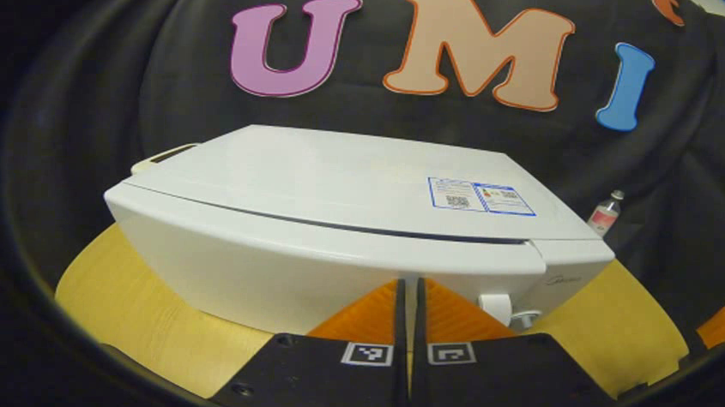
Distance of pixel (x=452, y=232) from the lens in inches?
Depth: 6.3 inches.
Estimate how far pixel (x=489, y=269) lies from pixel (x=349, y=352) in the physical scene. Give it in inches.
About 3.7 inches, straight-line.
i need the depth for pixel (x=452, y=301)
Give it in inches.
Somewhere near 4.5 inches.
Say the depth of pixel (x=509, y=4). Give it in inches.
Looks like 12.4 inches.
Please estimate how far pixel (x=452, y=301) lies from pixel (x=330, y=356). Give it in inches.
2.6 inches or so.
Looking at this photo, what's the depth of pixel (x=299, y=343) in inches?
Pixel (x=299, y=343) sits about 3.2 inches away.
